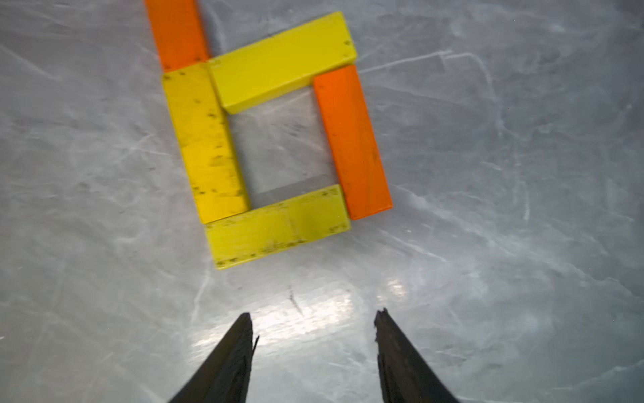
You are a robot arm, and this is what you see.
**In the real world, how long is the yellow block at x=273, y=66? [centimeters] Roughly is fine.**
My estimate is 9cm.

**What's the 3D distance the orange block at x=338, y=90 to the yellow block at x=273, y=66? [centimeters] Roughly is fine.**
4cm

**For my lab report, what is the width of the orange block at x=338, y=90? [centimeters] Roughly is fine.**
It's about 3cm across.

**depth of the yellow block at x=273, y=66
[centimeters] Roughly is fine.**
The depth is 14cm.

